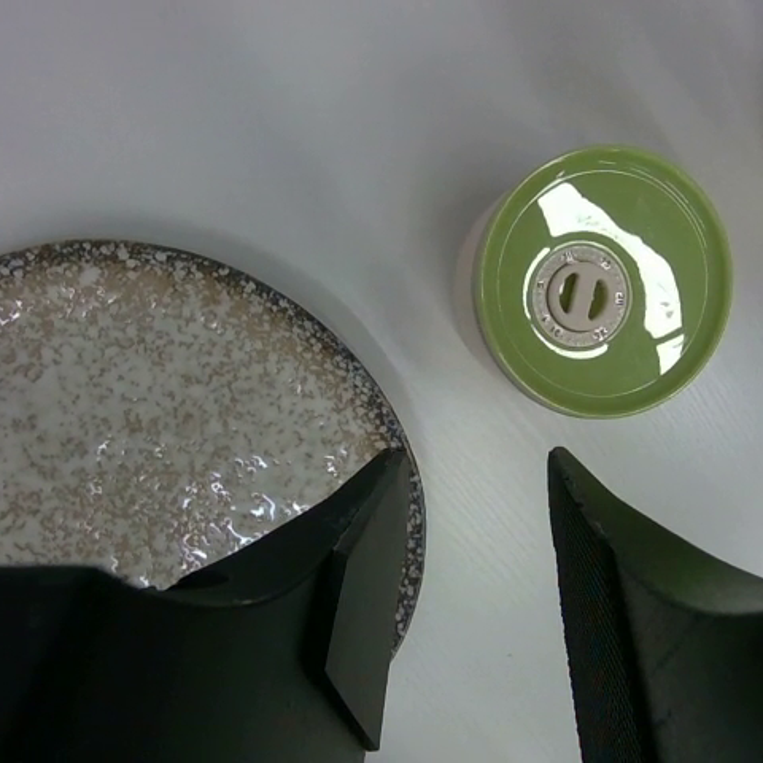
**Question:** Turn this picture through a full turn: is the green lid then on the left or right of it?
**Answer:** right

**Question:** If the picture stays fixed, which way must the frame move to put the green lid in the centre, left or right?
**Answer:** right

